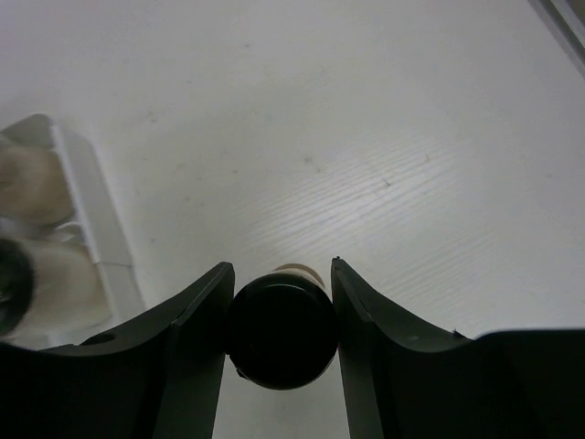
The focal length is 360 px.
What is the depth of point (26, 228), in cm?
30.4
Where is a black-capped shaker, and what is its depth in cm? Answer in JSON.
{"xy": [281, 341], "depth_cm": 11.9}
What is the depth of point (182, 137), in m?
0.309
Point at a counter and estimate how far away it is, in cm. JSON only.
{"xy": [385, 137], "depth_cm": 29.2}
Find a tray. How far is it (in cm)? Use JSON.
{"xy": [87, 200], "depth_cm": 26.9}
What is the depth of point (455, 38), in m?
0.302
